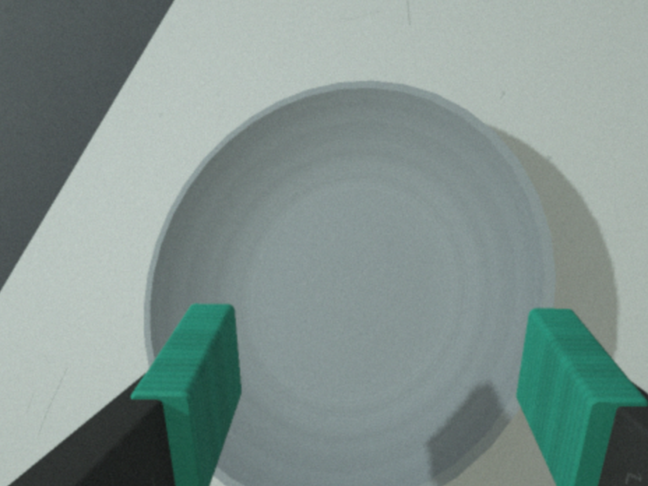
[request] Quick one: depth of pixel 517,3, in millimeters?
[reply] ~199 mm
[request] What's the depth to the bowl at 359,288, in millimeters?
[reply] ~189 mm
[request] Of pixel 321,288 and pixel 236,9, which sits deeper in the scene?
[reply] Pixel 236,9
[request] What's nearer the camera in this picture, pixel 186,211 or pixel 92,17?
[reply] Pixel 186,211
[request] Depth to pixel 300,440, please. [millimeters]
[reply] ~174 mm
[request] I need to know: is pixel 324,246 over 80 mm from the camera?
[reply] Yes
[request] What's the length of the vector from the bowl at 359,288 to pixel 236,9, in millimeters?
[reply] ~167 mm
